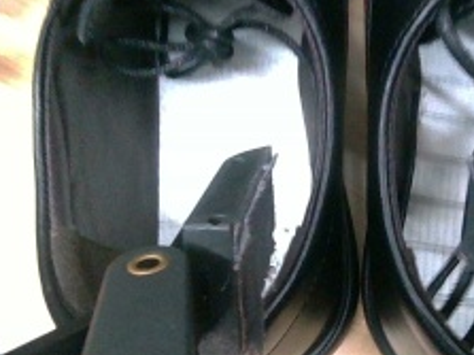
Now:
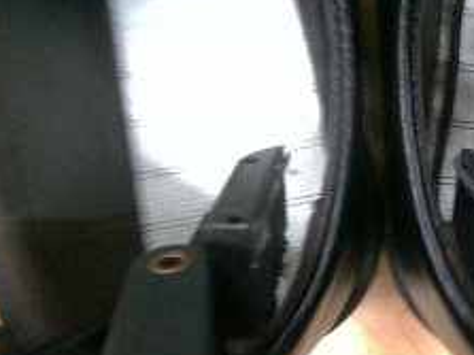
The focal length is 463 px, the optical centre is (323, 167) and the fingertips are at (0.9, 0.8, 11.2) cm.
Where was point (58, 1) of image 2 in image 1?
[125, 83]
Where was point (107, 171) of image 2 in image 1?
[136, 215]
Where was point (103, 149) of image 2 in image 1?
[136, 198]
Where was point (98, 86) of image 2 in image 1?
[139, 148]
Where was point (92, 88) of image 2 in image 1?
[135, 149]
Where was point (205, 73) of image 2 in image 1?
[219, 147]
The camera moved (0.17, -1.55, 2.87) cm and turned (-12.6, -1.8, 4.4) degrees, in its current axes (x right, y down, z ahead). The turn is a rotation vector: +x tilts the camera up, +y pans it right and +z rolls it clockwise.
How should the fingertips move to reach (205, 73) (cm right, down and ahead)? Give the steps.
Match in image 1: (219, 147)
Lens distortion: small
Without the rotation = (219, 147) rotated by (12.6, 1.8, -4.4) degrees = (226, 51)
Shift in y = 51 - 73 = -22 px
Pixels from centre = 51 - 167 = -116 px
Depth = (focal length * move down - pixels from centre * move ahead) / shift = (463 * (-1.55) - (-116) * 2.87) / (-22) = (-717.65 - (-332.92)) / (-22) = -384.73 / (-22) = 17.5 cm
Right of the camera = (x - centre x) * depth / focal length = (205 - 323) * 17.5 / 463 = -4.5 cm
Down from the camera = (y - centre y) * depth / focal length = (73 - 167) * 17.5 / 463 = -3.6 cm
From the fingertips = (right, down, depth) - fingertips = (-4.5, -3.6, 17.5) - (0.9, 0.8, 11.2) = (-5.4, -4.4, 6.3) cm
Between the fingers? no
